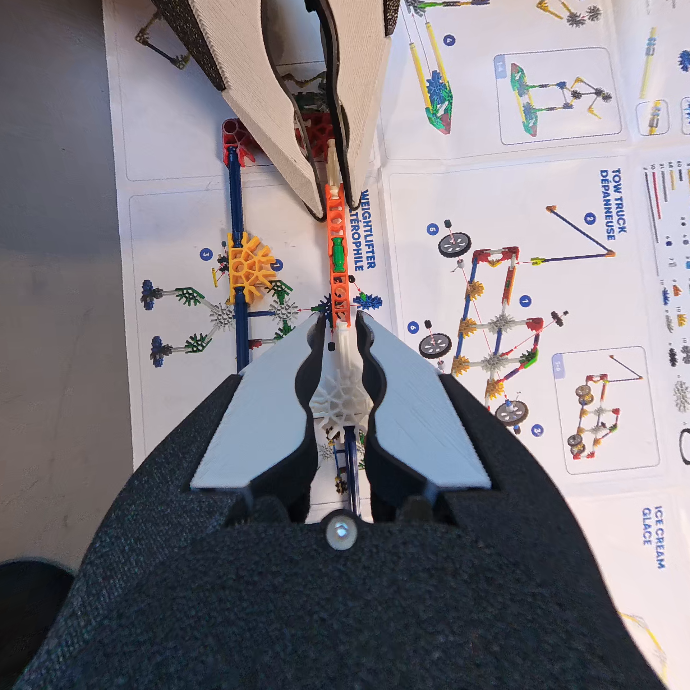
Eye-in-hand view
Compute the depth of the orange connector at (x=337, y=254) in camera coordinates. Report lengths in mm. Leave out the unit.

153

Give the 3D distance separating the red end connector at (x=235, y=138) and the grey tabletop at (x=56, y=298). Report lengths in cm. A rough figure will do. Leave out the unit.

13

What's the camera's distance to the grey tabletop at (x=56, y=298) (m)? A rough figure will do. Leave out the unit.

0.15

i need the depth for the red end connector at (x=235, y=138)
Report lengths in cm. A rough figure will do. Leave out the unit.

16

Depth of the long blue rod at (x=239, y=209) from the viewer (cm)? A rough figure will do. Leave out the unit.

15

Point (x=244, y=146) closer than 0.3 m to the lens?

Yep.

